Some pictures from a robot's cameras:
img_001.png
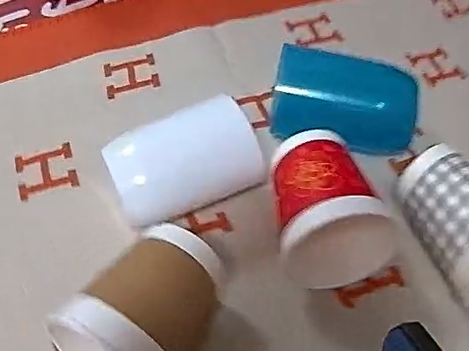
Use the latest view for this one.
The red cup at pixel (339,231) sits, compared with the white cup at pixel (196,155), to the right in the photo.
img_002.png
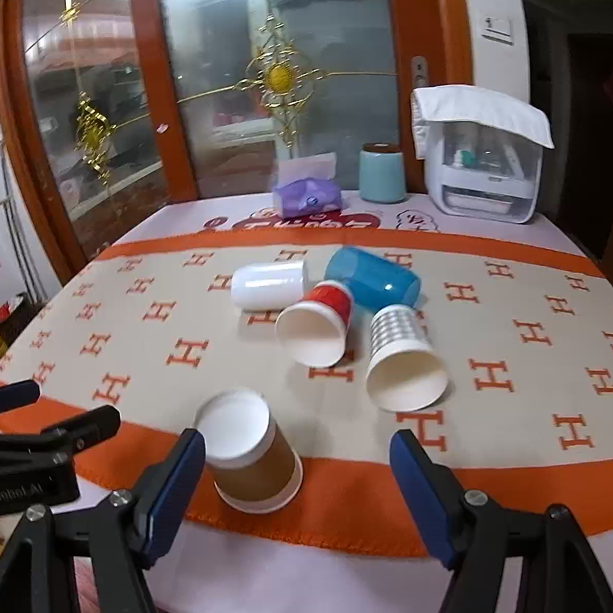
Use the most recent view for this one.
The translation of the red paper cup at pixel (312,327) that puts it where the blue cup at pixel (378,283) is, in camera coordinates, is 7.7 cm to the right, 5.4 cm up and 3.5 cm forward.
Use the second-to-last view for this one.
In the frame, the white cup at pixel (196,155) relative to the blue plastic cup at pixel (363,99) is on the left.
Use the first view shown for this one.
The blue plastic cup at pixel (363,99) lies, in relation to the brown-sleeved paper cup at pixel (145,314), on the right side of it in the image.
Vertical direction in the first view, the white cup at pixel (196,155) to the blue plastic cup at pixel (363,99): up.
